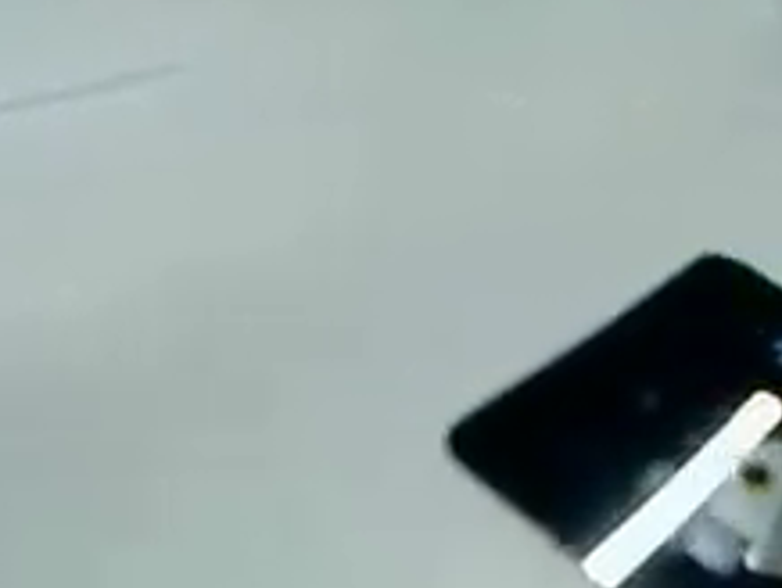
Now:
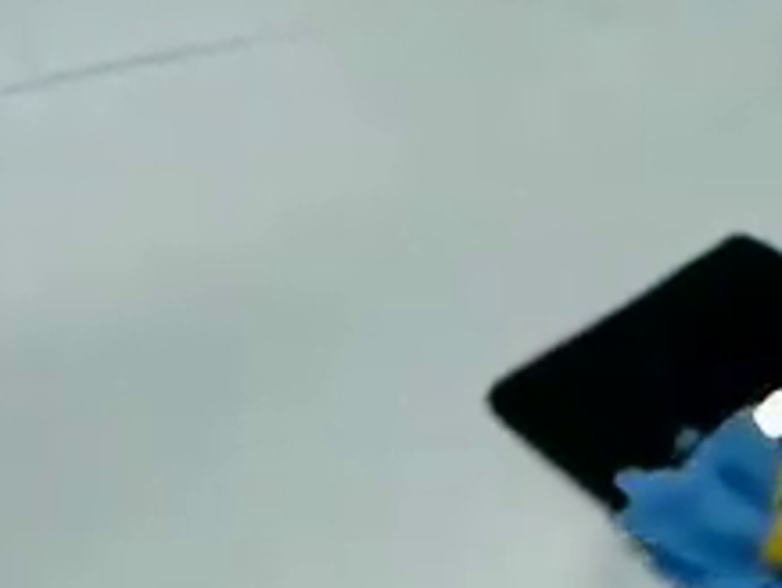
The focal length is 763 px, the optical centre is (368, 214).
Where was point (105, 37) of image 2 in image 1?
[62, 60]
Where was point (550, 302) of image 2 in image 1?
[513, 330]
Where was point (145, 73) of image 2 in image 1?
[100, 97]
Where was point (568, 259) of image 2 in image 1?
[532, 284]
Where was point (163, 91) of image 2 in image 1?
[117, 116]
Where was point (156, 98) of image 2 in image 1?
[110, 123]
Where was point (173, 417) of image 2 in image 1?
[122, 462]
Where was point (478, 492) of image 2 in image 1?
[438, 536]
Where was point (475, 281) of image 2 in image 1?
[435, 310]
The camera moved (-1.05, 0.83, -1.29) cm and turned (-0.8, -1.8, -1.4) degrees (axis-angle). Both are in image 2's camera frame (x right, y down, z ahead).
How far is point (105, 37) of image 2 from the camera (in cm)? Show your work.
Match in image 1: (62, 60)
Lens distortion: too large to triangulate
Depth by eye: about 61.9 cm
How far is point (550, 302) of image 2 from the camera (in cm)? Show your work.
Match in image 1: (513, 330)
Lens distortion: small
Without the rotation = (513, 330) rotated by (0.8, 1.8, 1.4) degrees = (535, 324)
Disparity in y = 324 - 302 = 22 px
Pixels from centre = 324 - 214 = 110 px
Depth = (focal length * move down - pixels from centre * move ahead) / disparity = (763 * 0.83 - 110 * (-1.29)) / 22 = (633.29 - (-141.9)) / 22 = 775.19 / 22 = 35.2 cm
